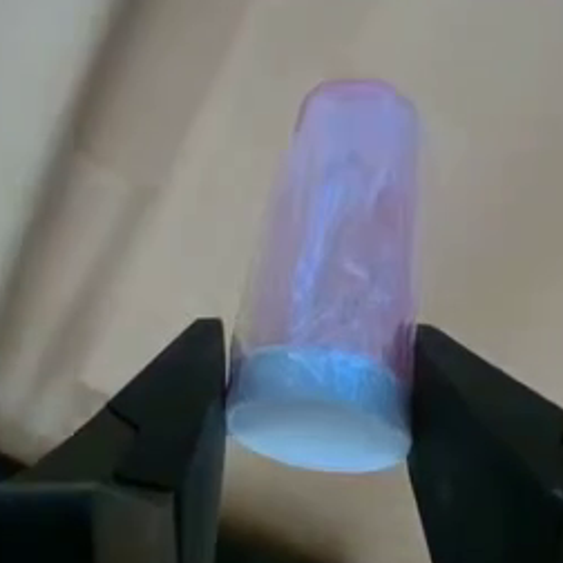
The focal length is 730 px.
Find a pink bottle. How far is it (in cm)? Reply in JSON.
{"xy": [320, 389], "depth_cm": 8.8}
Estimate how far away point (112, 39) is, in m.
0.288
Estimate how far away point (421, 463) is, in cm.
9.8
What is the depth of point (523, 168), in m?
0.296
